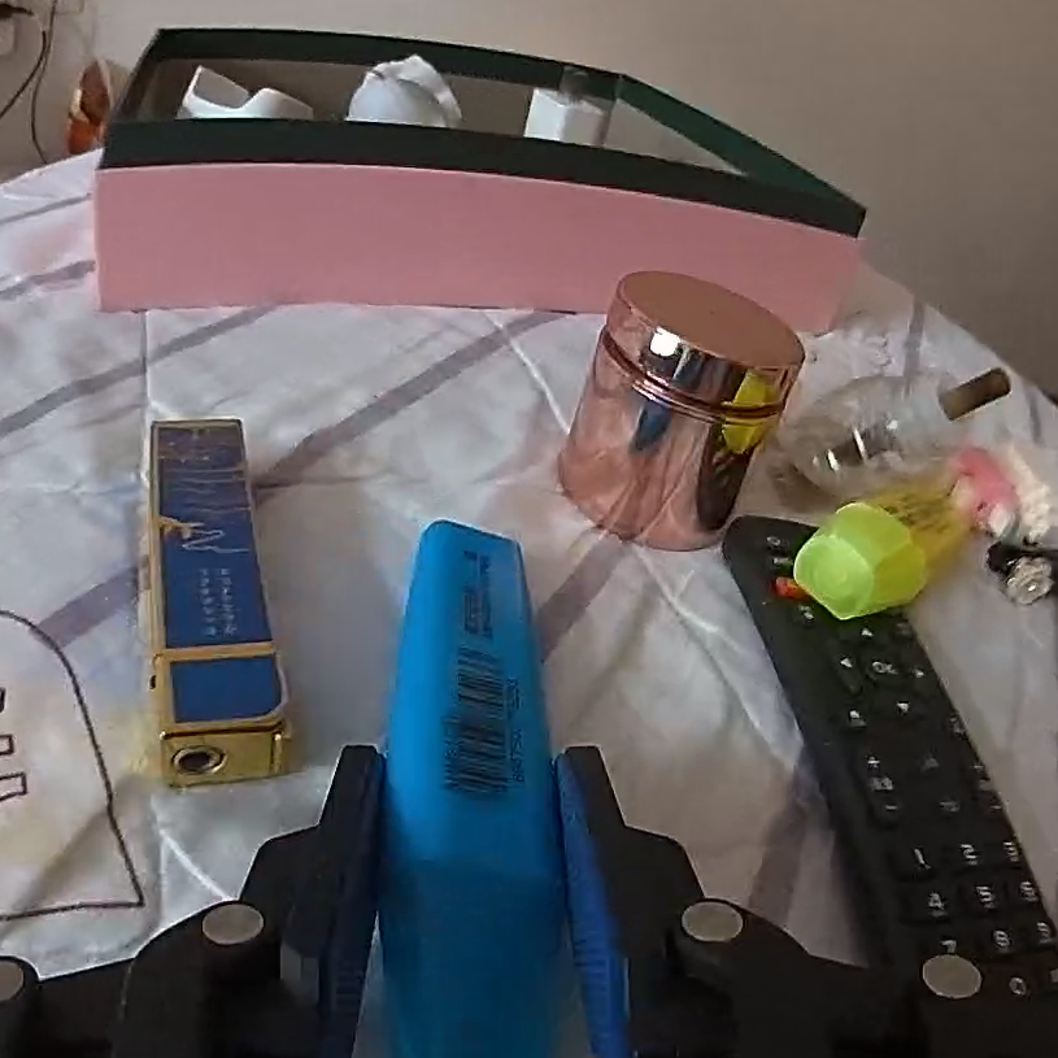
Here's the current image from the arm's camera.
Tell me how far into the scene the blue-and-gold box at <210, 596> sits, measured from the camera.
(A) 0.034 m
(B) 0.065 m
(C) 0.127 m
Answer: (C) 0.127 m
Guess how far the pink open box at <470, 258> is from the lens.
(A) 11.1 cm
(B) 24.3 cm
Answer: (B) 24.3 cm
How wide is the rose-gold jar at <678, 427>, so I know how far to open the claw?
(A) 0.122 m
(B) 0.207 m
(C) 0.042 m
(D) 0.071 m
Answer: (C) 0.042 m
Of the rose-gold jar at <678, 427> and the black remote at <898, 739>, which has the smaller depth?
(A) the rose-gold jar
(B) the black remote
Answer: (B) the black remote
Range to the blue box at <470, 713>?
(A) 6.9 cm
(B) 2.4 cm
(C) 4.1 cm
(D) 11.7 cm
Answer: (D) 11.7 cm
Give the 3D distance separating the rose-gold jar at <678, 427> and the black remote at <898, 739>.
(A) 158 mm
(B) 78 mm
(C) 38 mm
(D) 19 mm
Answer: (B) 78 mm
